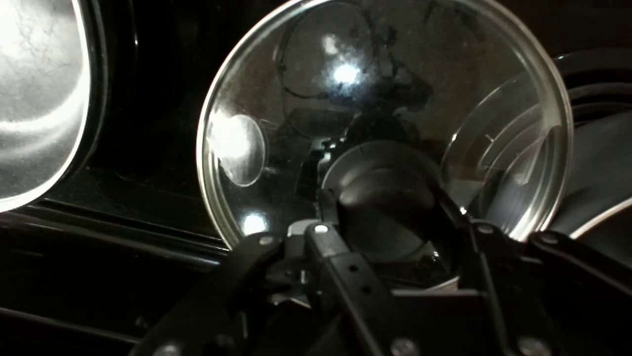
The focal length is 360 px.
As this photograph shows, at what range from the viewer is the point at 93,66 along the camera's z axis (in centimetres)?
18.4

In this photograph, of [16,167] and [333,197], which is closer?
[333,197]

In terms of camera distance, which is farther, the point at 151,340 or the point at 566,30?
the point at 566,30

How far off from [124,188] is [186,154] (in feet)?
0.238

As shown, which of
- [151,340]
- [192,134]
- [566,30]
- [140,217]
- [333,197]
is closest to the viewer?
[151,340]

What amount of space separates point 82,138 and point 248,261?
0.507 feet

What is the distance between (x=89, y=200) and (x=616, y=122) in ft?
1.359

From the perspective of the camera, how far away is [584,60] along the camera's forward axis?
231 millimetres

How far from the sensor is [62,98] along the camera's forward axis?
255 millimetres

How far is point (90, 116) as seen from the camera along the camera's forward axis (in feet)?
0.650

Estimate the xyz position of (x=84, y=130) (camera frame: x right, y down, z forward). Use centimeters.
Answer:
(-13.0, -2.7, 20.1)

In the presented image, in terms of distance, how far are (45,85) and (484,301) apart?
30.1cm

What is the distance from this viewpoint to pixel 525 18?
229 mm

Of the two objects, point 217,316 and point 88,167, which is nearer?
point 217,316

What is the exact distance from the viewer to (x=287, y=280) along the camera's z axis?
11.7 centimetres

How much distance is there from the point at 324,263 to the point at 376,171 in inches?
2.76

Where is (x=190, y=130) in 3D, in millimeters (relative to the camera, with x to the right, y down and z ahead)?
(-101, -38, 288)

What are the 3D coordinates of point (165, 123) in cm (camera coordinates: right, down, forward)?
(-12.1, -4.4, 28.7)

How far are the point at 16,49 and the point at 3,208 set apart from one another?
108mm

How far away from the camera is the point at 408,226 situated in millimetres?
155

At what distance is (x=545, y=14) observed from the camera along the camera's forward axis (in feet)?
0.744

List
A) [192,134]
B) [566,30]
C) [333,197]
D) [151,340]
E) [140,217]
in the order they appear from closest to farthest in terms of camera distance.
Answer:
[151,340] < [333,197] < [566,30] < [192,134] < [140,217]

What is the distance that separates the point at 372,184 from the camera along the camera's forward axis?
157 mm
